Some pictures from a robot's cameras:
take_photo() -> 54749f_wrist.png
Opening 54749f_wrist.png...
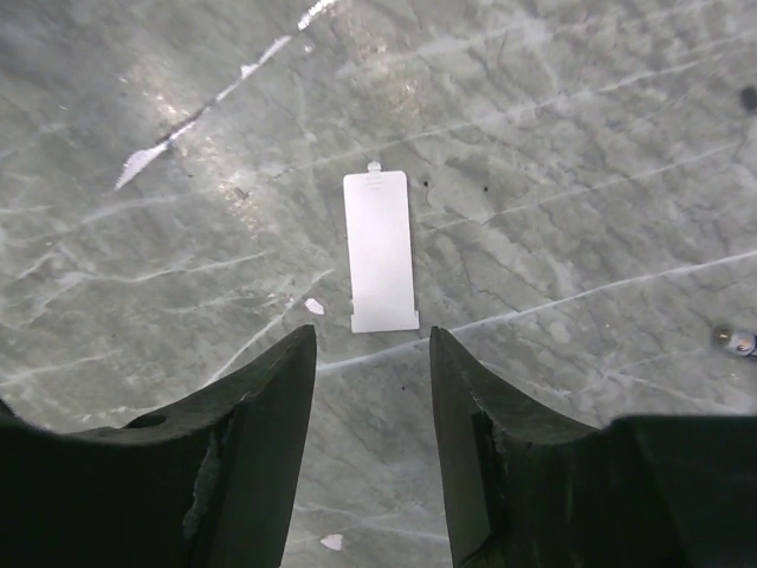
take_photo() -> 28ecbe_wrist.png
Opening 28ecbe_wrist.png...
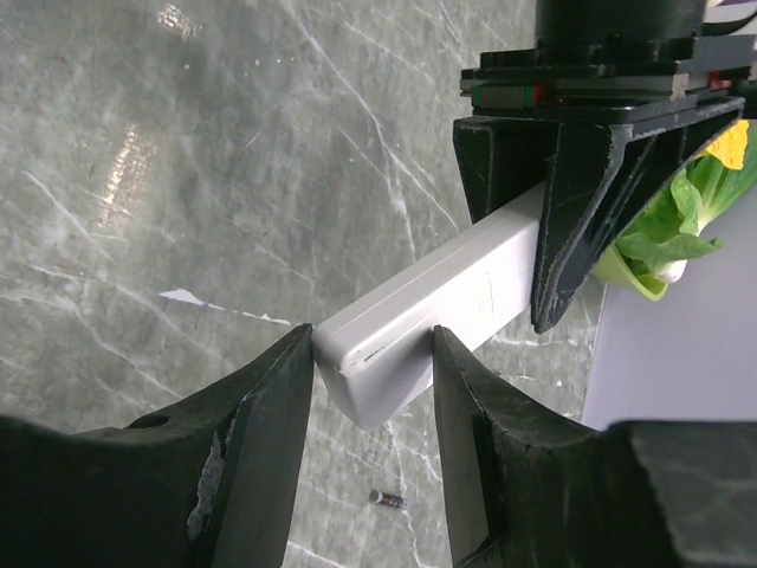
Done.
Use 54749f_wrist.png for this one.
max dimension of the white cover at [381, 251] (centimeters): 7
